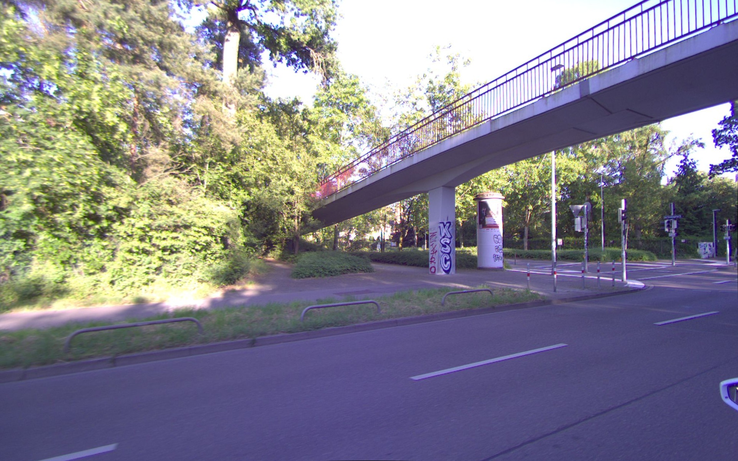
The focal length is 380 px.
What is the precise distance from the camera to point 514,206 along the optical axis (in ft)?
186

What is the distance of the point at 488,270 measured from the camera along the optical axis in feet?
58.9

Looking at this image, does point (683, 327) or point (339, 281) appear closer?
point (683, 327)

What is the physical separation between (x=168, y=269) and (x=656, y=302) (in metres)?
13.4

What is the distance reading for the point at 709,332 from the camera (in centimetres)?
634

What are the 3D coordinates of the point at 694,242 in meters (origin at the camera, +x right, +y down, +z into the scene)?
(31.09, 0.83, 36.49)

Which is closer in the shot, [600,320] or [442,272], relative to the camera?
[600,320]

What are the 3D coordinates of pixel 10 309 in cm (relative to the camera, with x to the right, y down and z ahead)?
(-800, 163, 840)

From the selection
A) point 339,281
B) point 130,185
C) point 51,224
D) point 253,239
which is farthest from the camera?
point 253,239

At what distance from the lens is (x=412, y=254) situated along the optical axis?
2322 centimetres

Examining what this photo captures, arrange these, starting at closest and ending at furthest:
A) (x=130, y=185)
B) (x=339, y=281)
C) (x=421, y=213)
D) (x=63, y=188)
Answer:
(x=63, y=188), (x=130, y=185), (x=339, y=281), (x=421, y=213)

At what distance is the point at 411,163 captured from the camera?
54.4 feet

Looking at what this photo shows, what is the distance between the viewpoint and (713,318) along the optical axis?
7630mm

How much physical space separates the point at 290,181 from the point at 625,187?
108 ft

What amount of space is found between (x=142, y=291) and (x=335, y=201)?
563 inches

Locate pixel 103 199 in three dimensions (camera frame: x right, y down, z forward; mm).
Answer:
(-6919, -825, 9764)

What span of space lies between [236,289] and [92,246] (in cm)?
394

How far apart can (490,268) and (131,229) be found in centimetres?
1578

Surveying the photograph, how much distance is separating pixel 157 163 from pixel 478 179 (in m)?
19.2

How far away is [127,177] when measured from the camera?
10948mm

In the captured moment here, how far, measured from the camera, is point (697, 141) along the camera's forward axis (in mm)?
39405

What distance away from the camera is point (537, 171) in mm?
41690

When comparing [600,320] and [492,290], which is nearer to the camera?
[600,320]
